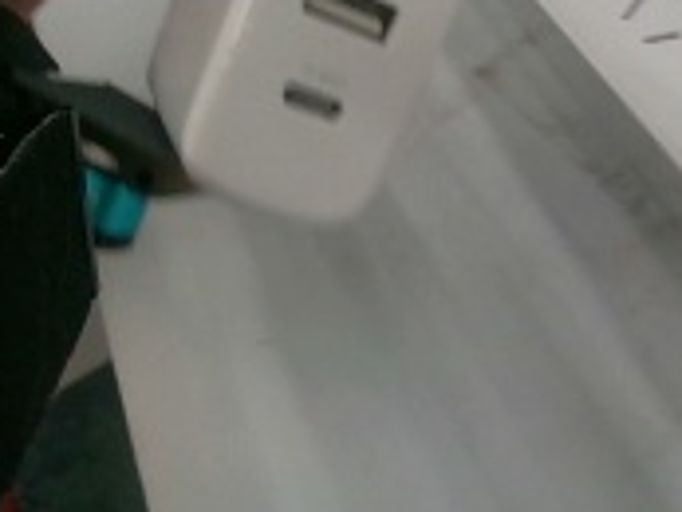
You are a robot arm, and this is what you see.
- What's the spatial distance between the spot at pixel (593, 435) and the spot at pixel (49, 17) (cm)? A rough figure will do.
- roughly 36cm
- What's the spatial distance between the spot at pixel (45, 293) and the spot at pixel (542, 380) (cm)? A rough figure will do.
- roughly 13cm
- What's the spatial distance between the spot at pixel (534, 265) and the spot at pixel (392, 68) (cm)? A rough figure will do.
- roughly 10cm
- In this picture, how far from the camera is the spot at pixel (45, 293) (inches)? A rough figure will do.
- roughly 4in
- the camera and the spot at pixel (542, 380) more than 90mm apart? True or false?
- true
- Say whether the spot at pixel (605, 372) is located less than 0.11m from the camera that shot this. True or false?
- false
